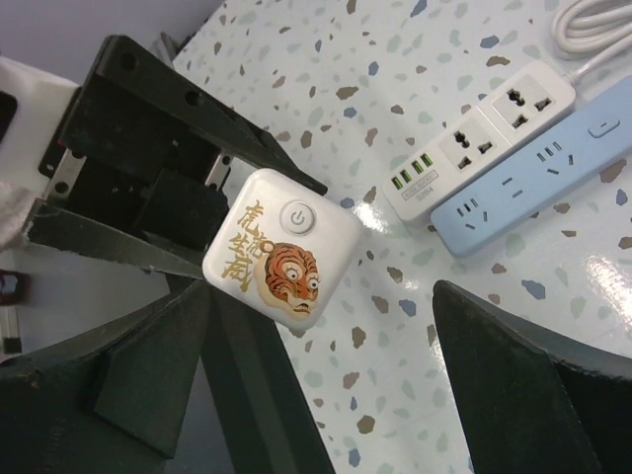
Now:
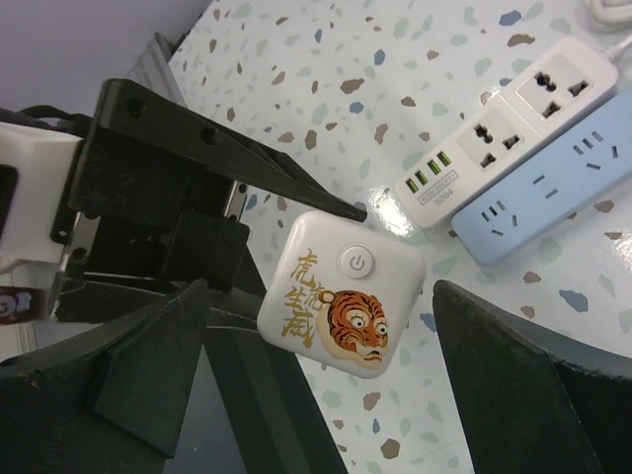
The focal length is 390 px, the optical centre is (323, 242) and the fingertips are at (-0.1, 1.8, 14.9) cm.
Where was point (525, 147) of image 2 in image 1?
[497, 153]
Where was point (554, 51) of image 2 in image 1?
[524, 72]
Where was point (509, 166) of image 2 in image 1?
[482, 168]
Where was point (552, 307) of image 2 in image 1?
[515, 295]
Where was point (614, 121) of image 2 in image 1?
[571, 134]
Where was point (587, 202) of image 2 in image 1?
[547, 203]
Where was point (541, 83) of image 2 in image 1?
[512, 98]
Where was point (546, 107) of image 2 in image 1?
[516, 119]
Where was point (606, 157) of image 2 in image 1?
[564, 164]
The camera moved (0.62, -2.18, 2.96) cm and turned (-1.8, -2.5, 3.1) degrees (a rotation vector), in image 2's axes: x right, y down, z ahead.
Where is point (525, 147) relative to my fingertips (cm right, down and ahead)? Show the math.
Same point in image 1: (497, 153)
Lens distortion: small
With the camera's turn undone = (497, 153) rotated by (1.8, 2.5, -3.1) degrees = (514, 128)
Shift in y = 128 - 147 = -19 px
Pixels from centre = 128 - 242 = -114 px
Depth = (focal length * move down - pixels from centre * move ahead) / shift = (390 * (-2.18) - (-114) * 2.96) / (-19) = (-850.2 - (-337.44)) / (-19) = -512.76 / (-19) = 27.0 cm
Right of the camera ≈ 14.1 cm
Down from the camera ≈ -6.7 cm
From the fingertips = (right, down, depth) - fingertips = (14.1, -6.7, 27.0) - (-0.1, 1.8, 14.9) = (14.2, -8.5, 12.1) cm
Between the fingers? no
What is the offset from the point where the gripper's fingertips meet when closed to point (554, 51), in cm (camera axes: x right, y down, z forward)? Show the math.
Same point in image 1: (524, 72)
Lens distortion: small
With the camera's turn undone = (524, 72) rotated by (1.8, 2.5, -3.1) degrees = (539, 41)
Shift in x = 539 - 554 = -15 px
Pixels from centre = 539 - 323 = 216 px
Depth = (focal length * move right - pixels from centre * move ahead) / shift = (390 * 0.62 - 216 * 2.96) / (-15) = (241.8 - 639.36) / (-15) = -397.56 / (-15) = 26.5 cm
Right of the camera ≈ 15.9 cm
Down from the camera ≈ -13.2 cm
From the fingertips = (right, down, depth) - fingertips = (15.9, -13.2, 26.5) - (-0.1, 1.8, 14.9) = (16.0, -15.0, 11.6) cm
Between the fingers? no
